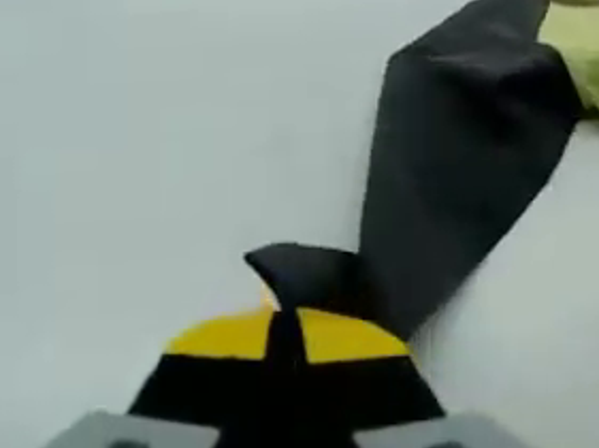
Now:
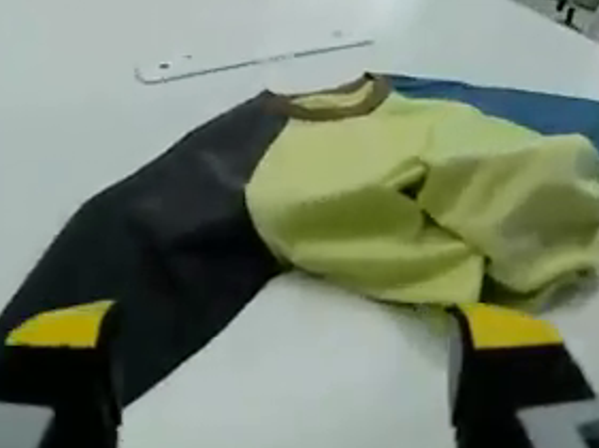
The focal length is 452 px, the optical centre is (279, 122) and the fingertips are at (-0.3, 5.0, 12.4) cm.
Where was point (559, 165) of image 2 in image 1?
out of view
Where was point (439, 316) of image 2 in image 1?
out of view
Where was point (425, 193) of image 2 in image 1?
out of view
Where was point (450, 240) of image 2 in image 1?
out of view
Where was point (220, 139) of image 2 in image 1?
[496, 14]
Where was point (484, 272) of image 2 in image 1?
out of view
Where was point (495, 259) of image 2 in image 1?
out of view
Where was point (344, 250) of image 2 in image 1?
out of view
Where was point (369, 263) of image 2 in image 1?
out of view
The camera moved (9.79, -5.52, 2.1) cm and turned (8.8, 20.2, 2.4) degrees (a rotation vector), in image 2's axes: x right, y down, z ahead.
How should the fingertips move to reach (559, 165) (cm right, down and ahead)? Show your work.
In image 1: out of view, so can't triangulate
Depth by eye ≈ 23.8 cm
Right of the camera ≈ 17.3 cm
Down from the camera ≈ 2.7 cm
From the fingertips = (right, down, depth) - fingertips = (17.3, 2.7, 23.8) - (-0.3, 5.0, 12.4) = (17.6, -2.3, 11.4) cm
Between the fingers? no
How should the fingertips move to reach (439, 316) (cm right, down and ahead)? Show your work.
In image 1: out of view, so can't triangulate
Depth by eye ≈ 23.2 cm
Right of the camera ≈ 9.2 cm
Down from the camera ≈ 11.2 cm
From the fingertips = (right, down, depth) - fingertips = (9.2, 11.2, 23.2) - (-0.3, 5.0, 12.4) = (9.5, 6.2, 10.8) cm
Between the fingers? no
